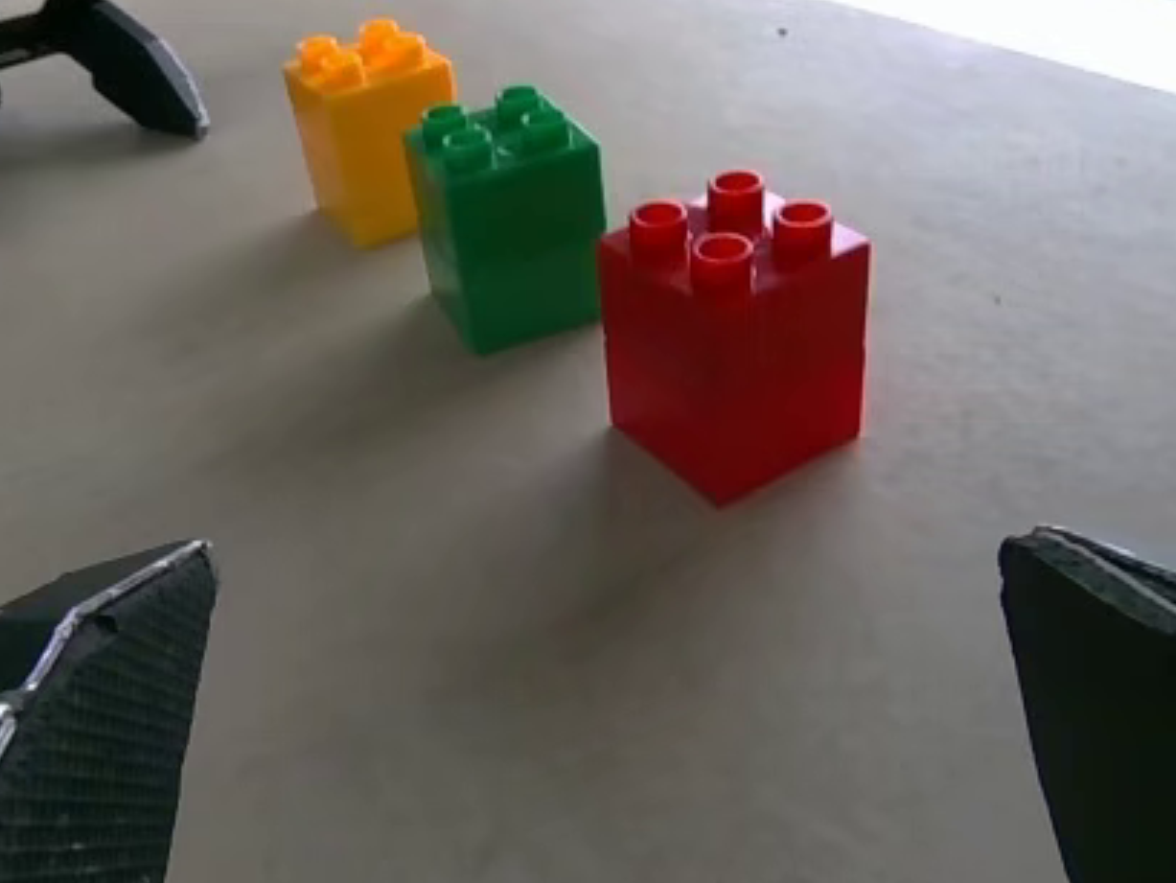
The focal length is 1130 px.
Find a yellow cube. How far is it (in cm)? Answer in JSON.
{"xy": [355, 99], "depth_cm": 25.3}
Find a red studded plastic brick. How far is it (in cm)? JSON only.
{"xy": [734, 289], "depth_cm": 16.5}
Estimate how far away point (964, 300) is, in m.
0.215
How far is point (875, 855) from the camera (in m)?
0.132
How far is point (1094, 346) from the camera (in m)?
0.198
